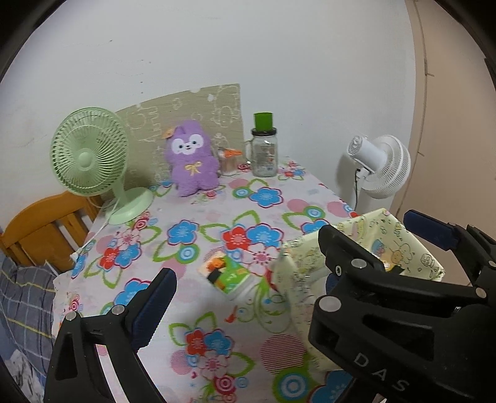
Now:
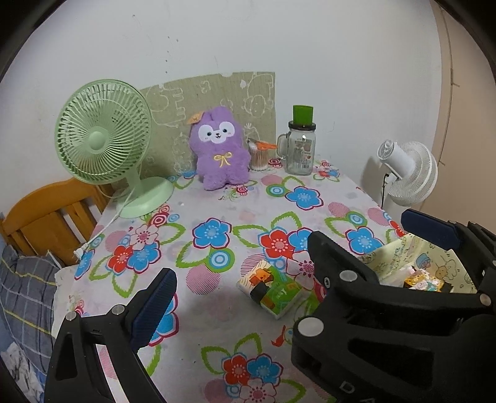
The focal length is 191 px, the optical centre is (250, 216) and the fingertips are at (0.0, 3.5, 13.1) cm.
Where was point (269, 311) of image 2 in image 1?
[222, 293]
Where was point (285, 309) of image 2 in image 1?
[237, 291]
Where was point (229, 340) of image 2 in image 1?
[191, 318]
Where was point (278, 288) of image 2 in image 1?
[229, 273]
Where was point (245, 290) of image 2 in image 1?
[205, 276]
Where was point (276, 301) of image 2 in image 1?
[226, 283]
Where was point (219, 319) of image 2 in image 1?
[184, 301]
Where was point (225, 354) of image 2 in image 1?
[187, 329]
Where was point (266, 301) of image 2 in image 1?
[218, 284]
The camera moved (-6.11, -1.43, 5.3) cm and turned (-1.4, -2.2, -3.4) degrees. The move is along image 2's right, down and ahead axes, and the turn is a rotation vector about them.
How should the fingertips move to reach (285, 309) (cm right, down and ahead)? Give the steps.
Match in image 1: (237, 291)
Lens distortion: too large to triangulate
Depth ≈ 21.4 cm
Right of the camera ≈ 4.4 cm
Down from the camera ≈ 11.5 cm
From the fingertips = (right, down, depth) − fingertips = (4.4, 11.5, 21.4) − (0.0, 3.5, 13.1) = (4.4, 8.0, 8.3) cm
Between the fingers? no
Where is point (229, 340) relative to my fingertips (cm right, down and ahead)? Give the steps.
Match in image 1: (191, 318)
Lens distortion: too large to triangulate
Depth ≈ 20.0 cm
Right of the camera ≈ -2.6 cm
Down from the camera ≈ 15.4 cm
From the fingertips = (right, down, depth) − fingertips = (-2.6, 15.4, 20.0) − (0.0, 3.5, 13.1) = (-2.6, 11.9, 6.9) cm
Between the fingers? no
